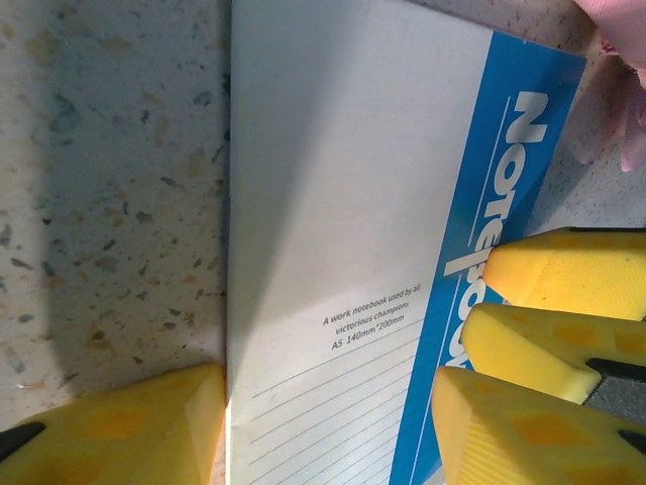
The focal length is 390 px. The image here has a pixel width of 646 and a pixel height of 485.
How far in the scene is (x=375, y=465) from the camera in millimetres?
160

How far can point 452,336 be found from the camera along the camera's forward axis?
0.163 meters

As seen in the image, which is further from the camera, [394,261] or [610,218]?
[610,218]

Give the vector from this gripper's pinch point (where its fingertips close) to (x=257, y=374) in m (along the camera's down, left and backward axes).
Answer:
(-0.001, 0.018, -0.006)

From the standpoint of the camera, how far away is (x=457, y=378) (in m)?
0.081

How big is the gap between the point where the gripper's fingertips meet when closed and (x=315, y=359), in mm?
18

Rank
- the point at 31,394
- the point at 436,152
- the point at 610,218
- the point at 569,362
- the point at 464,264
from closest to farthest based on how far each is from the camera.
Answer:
the point at 31,394 < the point at 569,362 < the point at 436,152 < the point at 464,264 < the point at 610,218

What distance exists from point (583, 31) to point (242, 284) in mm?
150

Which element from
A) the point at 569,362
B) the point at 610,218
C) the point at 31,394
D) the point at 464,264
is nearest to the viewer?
the point at 31,394

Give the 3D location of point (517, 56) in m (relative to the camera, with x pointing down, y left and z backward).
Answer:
(-0.057, -0.060, -0.120)

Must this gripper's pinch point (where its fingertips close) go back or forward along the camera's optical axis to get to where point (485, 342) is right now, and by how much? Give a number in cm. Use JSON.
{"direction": "forward", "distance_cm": 2.4}

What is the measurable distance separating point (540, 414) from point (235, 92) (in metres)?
0.079

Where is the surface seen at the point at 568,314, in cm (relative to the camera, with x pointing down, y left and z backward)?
(2.0, -6.9, -10.9)

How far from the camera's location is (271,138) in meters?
0.078

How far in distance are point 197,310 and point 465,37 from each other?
96 mm

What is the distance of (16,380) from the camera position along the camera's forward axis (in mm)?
65

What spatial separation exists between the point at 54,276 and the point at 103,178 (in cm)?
1.8

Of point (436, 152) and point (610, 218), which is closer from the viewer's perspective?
point (436, 152)

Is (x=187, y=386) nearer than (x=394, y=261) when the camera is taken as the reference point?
Yes

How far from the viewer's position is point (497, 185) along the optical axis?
141mm

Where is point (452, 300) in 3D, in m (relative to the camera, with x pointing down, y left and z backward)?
(0.023, -0.050, -0.151)

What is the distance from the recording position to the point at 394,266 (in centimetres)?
11.8

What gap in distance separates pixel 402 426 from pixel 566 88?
0.148 metres

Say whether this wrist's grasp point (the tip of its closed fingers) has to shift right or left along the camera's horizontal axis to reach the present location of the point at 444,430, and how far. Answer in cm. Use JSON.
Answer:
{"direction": "right", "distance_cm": 2.5}

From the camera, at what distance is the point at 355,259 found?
0.350ft

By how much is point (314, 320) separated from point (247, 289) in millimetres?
25

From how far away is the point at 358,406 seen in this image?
5.26 inches
